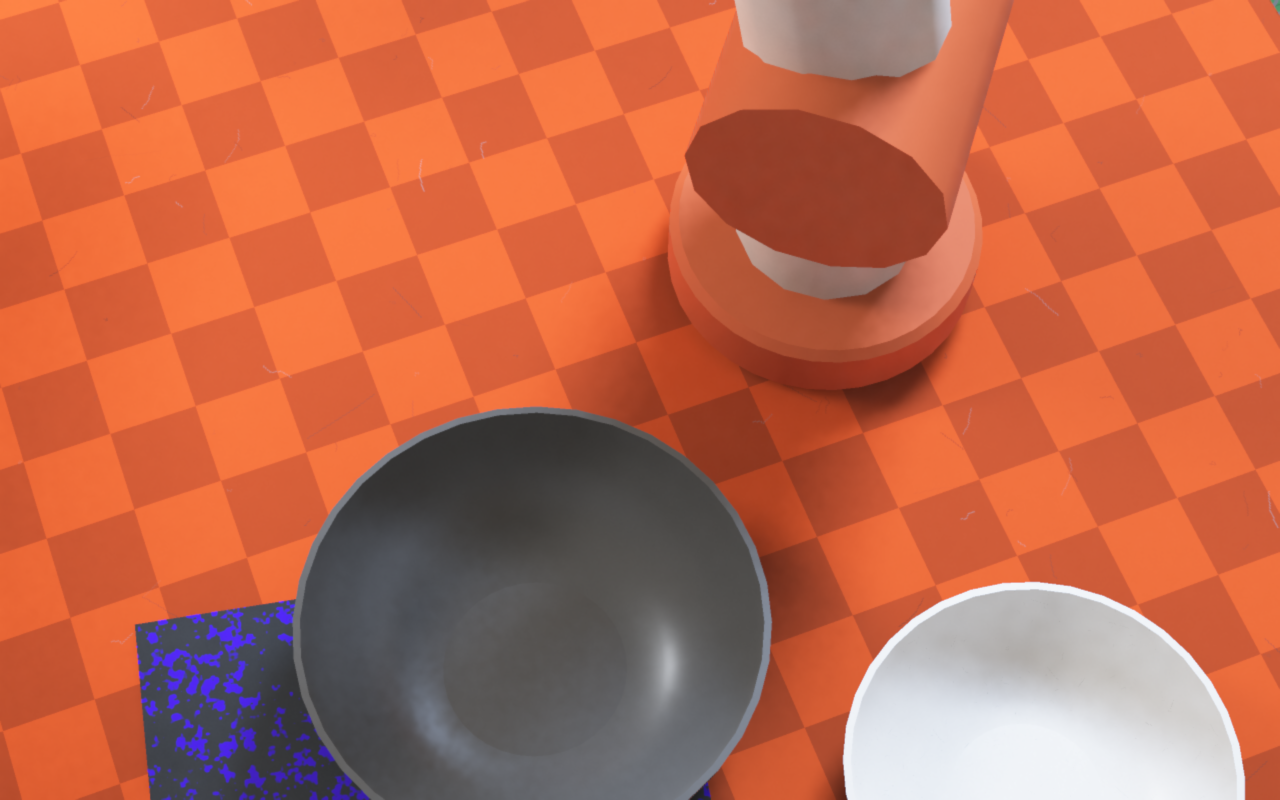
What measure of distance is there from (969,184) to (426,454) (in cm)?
28.5

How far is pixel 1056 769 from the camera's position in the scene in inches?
38.56

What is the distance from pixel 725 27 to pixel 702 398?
0.674ft

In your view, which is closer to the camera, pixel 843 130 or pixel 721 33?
pixel 843 130

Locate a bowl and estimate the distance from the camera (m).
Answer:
[532, 616], 1.004 m

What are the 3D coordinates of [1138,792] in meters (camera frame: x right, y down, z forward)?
(0.208, 0.164, 0.973)

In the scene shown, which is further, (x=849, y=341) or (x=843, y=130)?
(x=849, y=341)

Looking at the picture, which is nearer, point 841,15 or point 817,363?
point 841,15

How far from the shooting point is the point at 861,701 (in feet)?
3.114

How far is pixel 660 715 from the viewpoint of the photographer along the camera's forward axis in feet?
3.218

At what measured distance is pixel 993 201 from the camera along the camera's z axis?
3.638 feet

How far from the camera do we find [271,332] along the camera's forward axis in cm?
106.9

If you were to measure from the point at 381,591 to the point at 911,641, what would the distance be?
0.225m

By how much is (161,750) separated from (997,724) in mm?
352

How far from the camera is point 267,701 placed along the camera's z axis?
989 millimetres

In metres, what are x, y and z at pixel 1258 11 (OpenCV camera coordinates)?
(0.308, -0.194, 1.162)

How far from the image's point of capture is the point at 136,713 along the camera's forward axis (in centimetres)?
98.6

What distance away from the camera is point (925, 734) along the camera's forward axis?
0.981m
